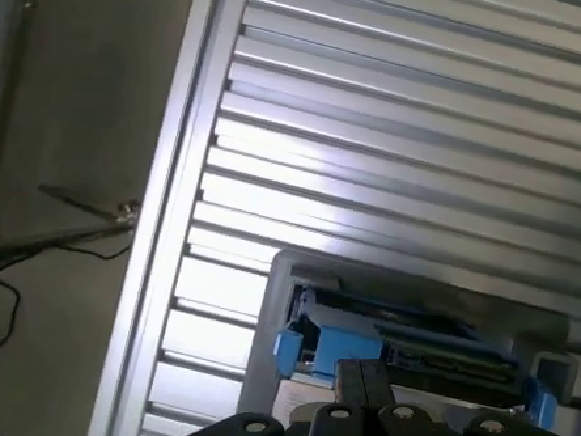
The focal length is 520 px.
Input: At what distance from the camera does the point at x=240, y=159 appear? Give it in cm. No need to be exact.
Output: Approximately 37 cm.
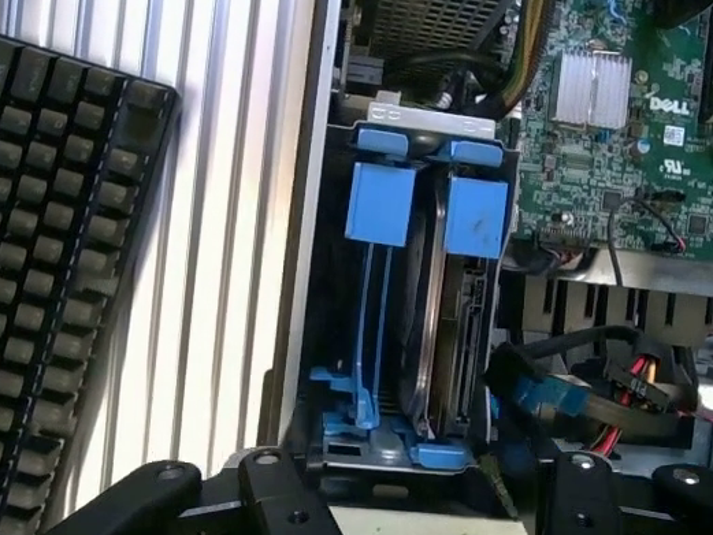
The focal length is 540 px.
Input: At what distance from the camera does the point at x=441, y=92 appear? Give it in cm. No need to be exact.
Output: Approximately 32 cm.
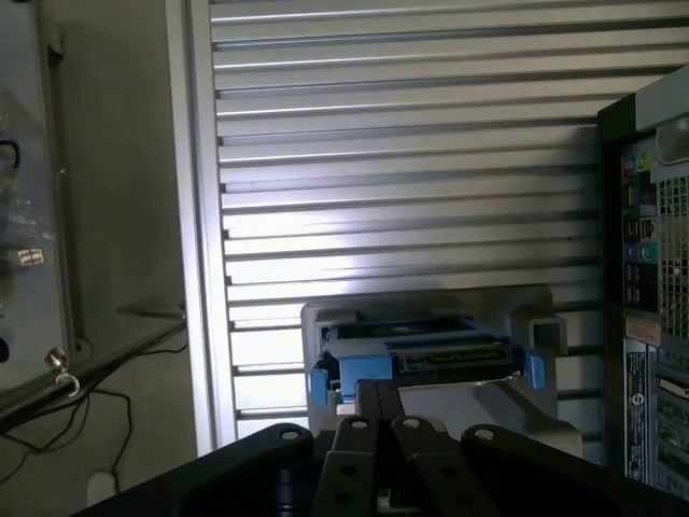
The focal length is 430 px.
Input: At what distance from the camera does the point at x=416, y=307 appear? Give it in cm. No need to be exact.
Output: Approximately 36 cm.
